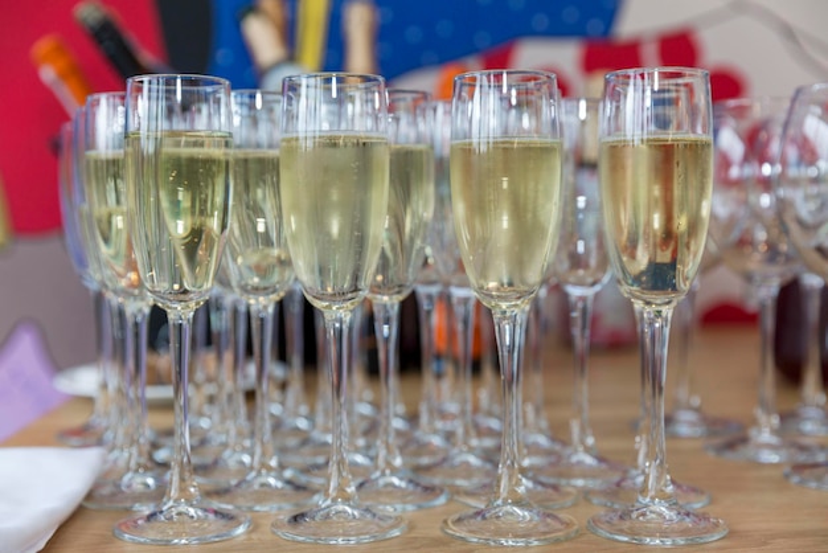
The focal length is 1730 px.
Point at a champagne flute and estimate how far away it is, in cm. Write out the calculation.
Pixel: (655, 258)
Endpoints: (655, 544), (659, 68)
Span in pixels = √((659 − 655)² + (544 − 68)²) = 476 px
Physical span ≈ 22.5 cm
Distance = focal length × physical span / span in pixels = 1730 × 22.5 / 476 = 81.8 cm
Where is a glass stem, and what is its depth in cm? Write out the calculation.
Pixel: (511, 402)
Endpoints: (508, 503), (511, 310)
Span in pixels = √((511 − 508)² + (503 − 310)²) = 193 px
Physical span ≈ 9.3 cm
Distance = focal length × physical span / span in pixels = 1730 × 9.3 / 193 = 83.4 cm
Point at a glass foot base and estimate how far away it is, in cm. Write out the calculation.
Pixel: (183, 525)
Endpoints: (113, 529), (249, 521)
Span in pixels = √((249 − 113)² + (529 − 521)²) = 136 px
Physical span ≈ 6.5 cm
Distance = focal length × physical span / span in pixels = 1730 × 6.5 / 136 = 82.7 cm
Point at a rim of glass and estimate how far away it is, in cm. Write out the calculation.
Pixel: (180, 78)
Endpoints: (127, 78), (229, 81)
Span in pixels = √((229 − 127)² + (81 − 78)²) = 102 px
Physical span ≈ 4.8 cm
Distance = focal length × physical span / span in pixels = 1730 × 4.8 / 102 = 81.4 cm
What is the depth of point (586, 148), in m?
0.974
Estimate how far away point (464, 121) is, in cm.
82.1
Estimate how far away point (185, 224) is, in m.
0.812
